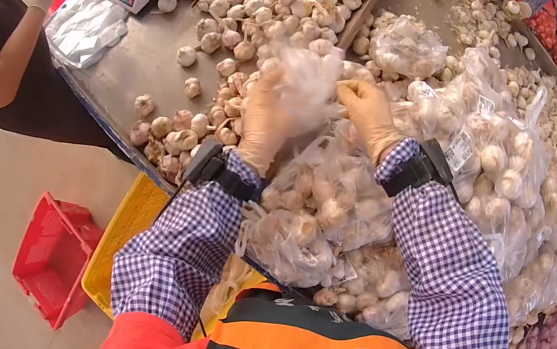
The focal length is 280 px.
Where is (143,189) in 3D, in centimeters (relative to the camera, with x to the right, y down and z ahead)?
(-34.3, 3.9, 64.8)

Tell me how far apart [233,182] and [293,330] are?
20.8 centimetres

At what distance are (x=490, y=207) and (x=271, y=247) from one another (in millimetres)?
361

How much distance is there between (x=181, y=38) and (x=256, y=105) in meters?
0.368

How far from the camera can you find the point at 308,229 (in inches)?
17.42

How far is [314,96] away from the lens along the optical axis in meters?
0.400

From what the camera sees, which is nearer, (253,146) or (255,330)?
(255,330)

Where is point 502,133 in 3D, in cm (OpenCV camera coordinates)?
(36.8, -6.7, 34.8)

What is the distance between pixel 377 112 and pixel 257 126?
17.0 centimetres

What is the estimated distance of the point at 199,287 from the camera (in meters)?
0.347

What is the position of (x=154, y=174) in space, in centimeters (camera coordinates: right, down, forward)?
(-23.4, 0.1, 49.1)

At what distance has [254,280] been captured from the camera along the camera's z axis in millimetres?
774

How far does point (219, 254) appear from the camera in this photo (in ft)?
1.289

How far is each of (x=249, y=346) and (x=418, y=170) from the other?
277 millimetres

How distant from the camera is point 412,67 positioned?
54.4cm

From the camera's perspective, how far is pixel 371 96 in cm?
36.2

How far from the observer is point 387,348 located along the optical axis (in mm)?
223

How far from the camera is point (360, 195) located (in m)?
0.448

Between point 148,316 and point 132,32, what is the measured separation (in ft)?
2.252
